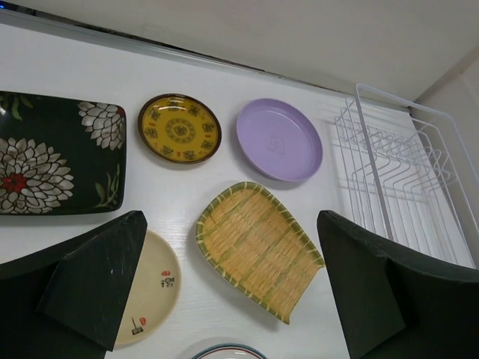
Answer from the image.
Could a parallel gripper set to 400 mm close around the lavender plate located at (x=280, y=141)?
yes
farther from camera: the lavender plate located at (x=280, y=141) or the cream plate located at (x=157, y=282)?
The farther one is the lavender plate.
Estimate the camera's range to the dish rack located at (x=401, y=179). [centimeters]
That's 72.0 cm.
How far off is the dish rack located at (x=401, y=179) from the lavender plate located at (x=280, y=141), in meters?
Around 0.343 m, point to point.
